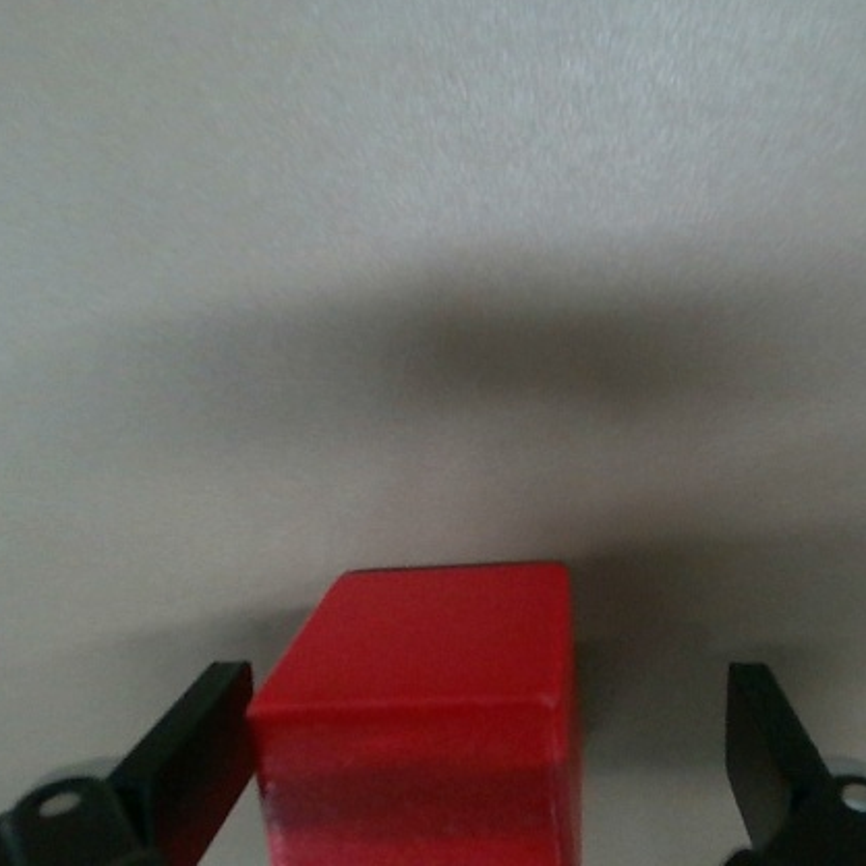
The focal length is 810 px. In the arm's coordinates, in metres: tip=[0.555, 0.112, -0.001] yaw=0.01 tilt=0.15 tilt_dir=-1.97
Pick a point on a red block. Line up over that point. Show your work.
Red block: pixel (409, 719)
Going straight down, the gripper lands at: (492, 681)
Error right in the image ≈ -0.008 m
Error up in the image ≈ 0.018 m (measured parallel to the ground, though from here the point appears below the landing spot)
Image right, in the arm's axes = (cos(yaw), sin(yaw)) = (cos(0.01), sin(0.01)) = (1.000, 0.010)
Image up, in the arm's axes = (-sin(yaw), cos(yaw)) = (-0.010, 1.000)
Move = error right × image right + error up × image up = -0.008 × (1.000, 0.010) + 0.018 × (-0.010, 1.000) = (-0.008, 0.018) m
New position = tip + move = (0.555, 0.112) + (-0.008, 0.018) = (0.547, 0.130) m
Length of the move = √((-0.008)² + 0.018²) = 0.01970 m
Already lined up (within 0.02 m)? 0.01970 < 0.02, so yes
